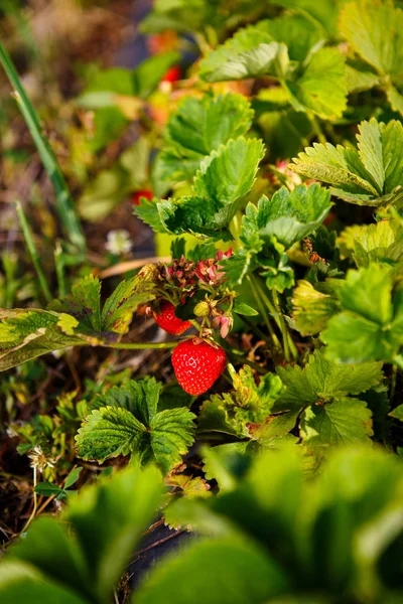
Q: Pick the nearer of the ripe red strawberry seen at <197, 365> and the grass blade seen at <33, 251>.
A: The ripe red strawberry is the nearer one.
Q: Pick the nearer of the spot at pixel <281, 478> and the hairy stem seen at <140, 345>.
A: The spot at pixel <281, 478> is the nearer one.
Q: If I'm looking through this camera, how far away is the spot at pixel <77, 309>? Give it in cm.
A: About 50.1 cm from the camera.
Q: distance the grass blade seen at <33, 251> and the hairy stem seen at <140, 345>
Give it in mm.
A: They're about 184 mm apart.
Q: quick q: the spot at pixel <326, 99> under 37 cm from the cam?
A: No.
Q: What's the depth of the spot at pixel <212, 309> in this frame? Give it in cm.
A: 47.4 cm or so.
